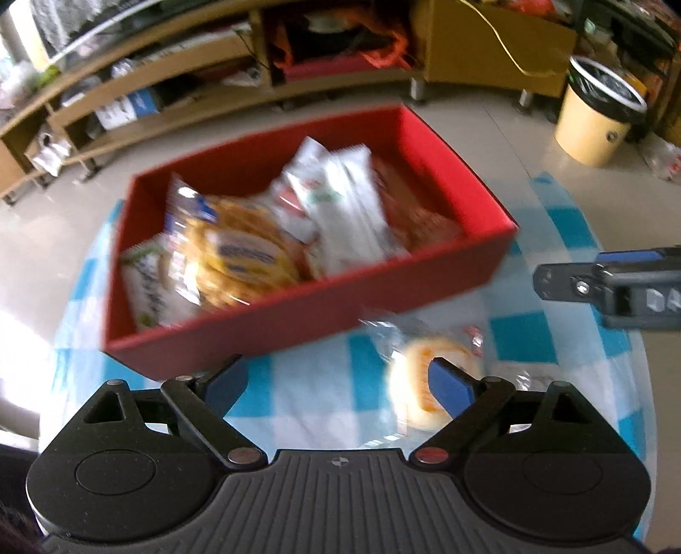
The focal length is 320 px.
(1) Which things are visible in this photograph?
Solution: Grippers, red box, packaged items, checked cloth, wooden shelving, waste bin.
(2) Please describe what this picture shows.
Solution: A black robotic gripper is positioned above a table with a blue-and-white checked covering, on which there are a red box of packaged items and a round, pale yellow item in clear wrapping.
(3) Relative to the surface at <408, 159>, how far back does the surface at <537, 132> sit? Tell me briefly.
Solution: It's 0.435 metres farther away.
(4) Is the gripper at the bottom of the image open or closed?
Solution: The gripper is open.
